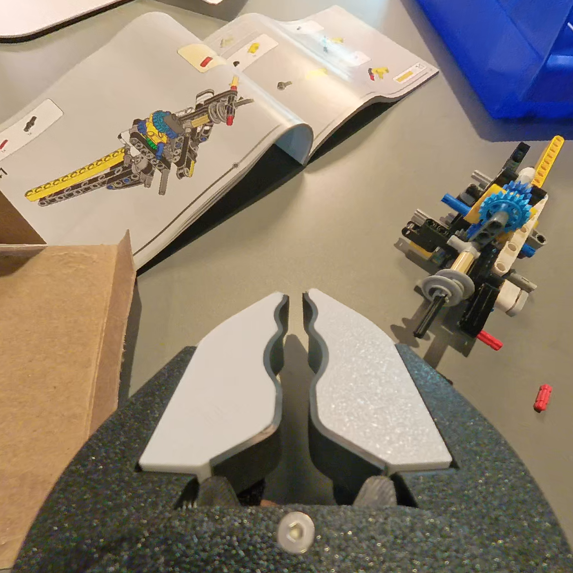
1. Roughly how far is point x=408, y=126 from point x=109, y=239 in the actual scene? Don't use digits.
Twenty-four centimetres.
2. Not the pixel distance, the real one: how far is point x=548, y=252 from point x=305, y=82? Don't use digits.
Twenty-one centimetres.
3. What's the depth to point x=548, y=252? Don't use digits.
Twenty-one centimetres.
4. i need the depth for point x=224, y=17
Don't use digits.
Thirty-one centimetres.
5. If you measured straight from point x=22, y=190 to point x=14, y=265 with a ruler, what would you get? Don't use digits.
Five centimetres.
